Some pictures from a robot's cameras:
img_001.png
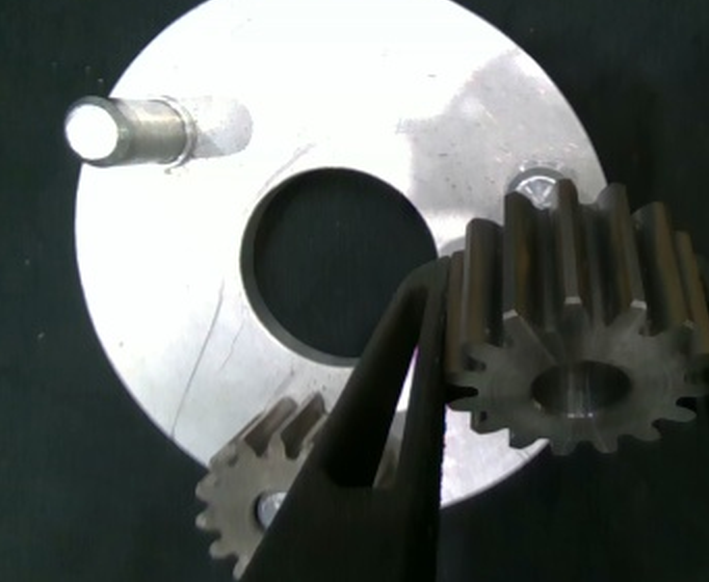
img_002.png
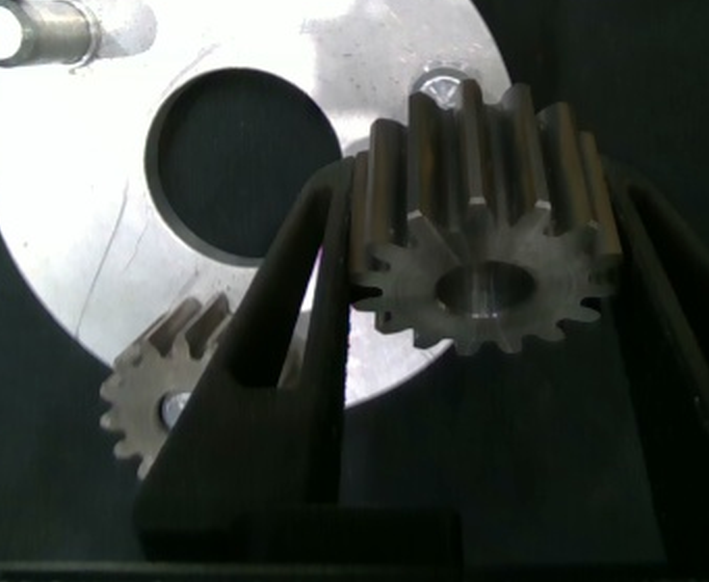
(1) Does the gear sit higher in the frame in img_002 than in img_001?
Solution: yes
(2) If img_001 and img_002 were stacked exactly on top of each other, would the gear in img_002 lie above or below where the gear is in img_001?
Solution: above
